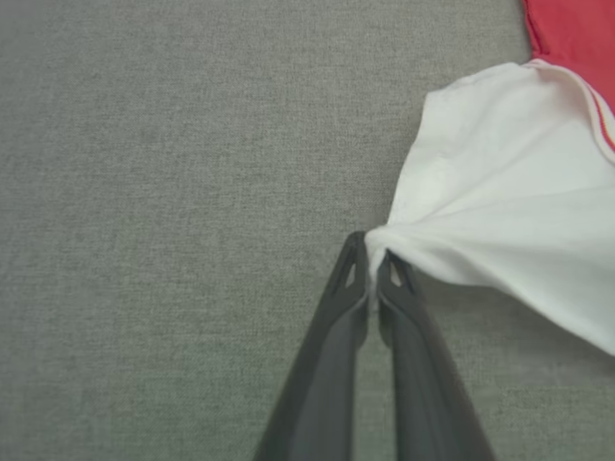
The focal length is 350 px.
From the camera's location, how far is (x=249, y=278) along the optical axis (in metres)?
0.142

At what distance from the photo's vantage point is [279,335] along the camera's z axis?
0.136 metres

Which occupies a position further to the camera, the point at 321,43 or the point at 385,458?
the point at 321,43

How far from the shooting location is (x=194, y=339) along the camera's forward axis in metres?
0.139

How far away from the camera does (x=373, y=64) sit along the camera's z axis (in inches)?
6.76

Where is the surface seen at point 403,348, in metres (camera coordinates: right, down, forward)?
(0.019, 0.024, 0.069)

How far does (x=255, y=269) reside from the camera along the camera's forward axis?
0.143 meters

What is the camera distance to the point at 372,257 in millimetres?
90

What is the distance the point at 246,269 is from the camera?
14.4 centimetres

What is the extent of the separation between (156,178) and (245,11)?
112 millimetres

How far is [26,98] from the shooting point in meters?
0.189

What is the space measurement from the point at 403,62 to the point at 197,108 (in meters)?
0.104

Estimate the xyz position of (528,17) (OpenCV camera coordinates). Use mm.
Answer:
(122, -119, 172)

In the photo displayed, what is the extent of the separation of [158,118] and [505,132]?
0.157 m

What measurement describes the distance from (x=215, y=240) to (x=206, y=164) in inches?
1.42

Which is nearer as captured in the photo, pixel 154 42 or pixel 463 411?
pixel 463 411

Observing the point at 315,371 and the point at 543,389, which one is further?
the point at 543,389

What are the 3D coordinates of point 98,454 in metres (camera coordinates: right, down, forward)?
(-0.073, 0.078, 0.132)

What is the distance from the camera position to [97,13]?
0.213 m

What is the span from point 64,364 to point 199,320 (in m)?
0.052

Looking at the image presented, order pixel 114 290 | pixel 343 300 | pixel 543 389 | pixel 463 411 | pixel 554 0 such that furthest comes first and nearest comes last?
pixel 554 0 > pixel 114 290 > pixel 543 389 > pixel 343 300 > pixel 463 411

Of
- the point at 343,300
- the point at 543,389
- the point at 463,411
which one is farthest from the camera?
the point at 543,389

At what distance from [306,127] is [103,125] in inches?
3.77
